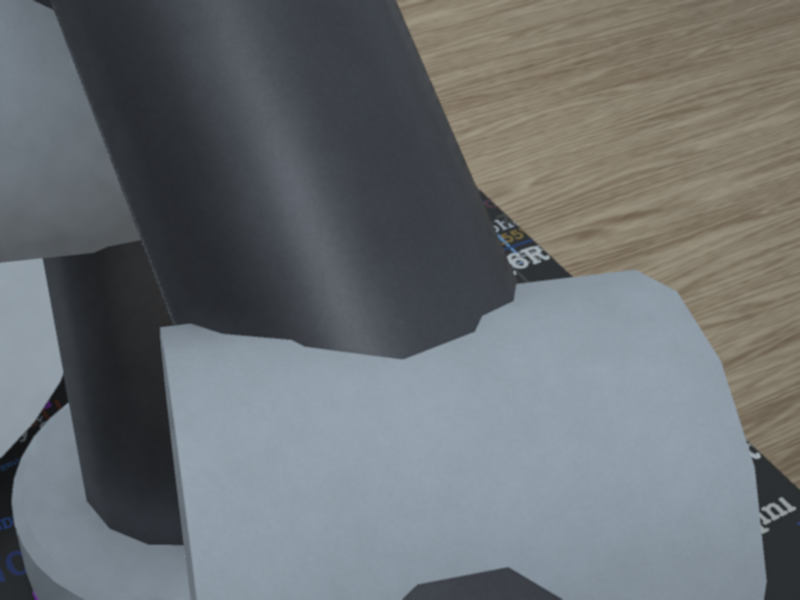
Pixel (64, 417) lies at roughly 0.481 meters from the camera.
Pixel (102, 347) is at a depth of 0.381 meters.
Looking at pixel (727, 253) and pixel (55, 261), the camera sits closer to pixel (55, 261).
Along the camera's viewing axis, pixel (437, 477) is 0.220 meters out.
